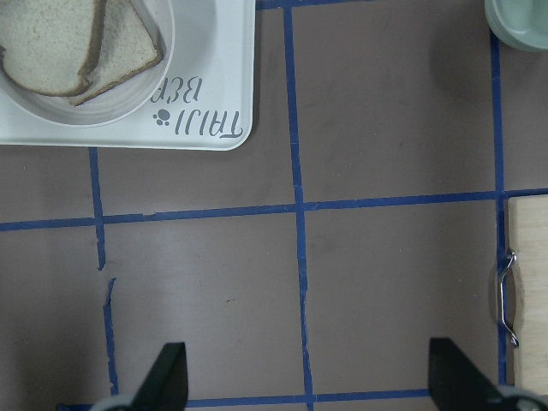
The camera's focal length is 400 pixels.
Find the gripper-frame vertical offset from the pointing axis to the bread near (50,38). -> Move the gripper 21 cm up.
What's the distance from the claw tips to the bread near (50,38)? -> I estimate 45 cm.
